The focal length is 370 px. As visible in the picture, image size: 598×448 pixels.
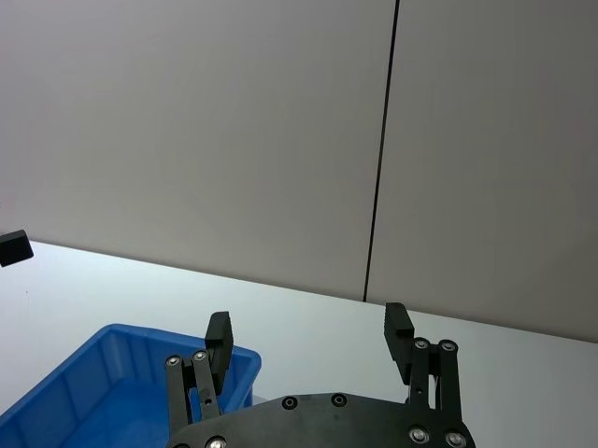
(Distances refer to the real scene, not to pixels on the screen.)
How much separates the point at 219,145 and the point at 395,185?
0.26m

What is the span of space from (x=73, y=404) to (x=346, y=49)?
48.6 cm

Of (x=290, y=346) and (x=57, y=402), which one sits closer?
(x=57, y=402)

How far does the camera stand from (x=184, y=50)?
510 mm

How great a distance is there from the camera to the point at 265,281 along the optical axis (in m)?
0.62

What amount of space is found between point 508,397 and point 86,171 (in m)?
0.70

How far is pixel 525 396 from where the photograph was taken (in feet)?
1.32

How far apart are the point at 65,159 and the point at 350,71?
50.8 centimetres

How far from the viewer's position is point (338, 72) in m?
0.46

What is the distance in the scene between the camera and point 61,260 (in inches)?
25.97

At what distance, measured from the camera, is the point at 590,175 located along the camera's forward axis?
420mm

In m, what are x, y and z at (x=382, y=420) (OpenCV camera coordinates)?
(0.025, 0.057, 0.106)

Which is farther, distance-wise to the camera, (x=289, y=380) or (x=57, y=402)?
(x=289, y=380)

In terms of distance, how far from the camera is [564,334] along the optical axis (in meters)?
0.51

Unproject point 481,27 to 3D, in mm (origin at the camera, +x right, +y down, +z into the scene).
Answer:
(202, -216, 399)

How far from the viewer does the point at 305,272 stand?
23.38 inches

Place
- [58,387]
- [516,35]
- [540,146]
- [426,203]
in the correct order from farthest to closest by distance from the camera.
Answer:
[426,203]
[540,146]
[516,35]
[58,387]

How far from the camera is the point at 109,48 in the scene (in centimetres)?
53.6

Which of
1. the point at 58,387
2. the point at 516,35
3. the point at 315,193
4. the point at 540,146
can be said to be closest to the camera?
the point at 58,387

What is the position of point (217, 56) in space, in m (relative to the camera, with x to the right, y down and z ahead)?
(-0.108, -0.229, 0.499)

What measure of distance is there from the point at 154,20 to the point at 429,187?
0.44 meters

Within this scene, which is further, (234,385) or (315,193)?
(315,193)

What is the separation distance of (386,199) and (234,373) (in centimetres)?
29.7
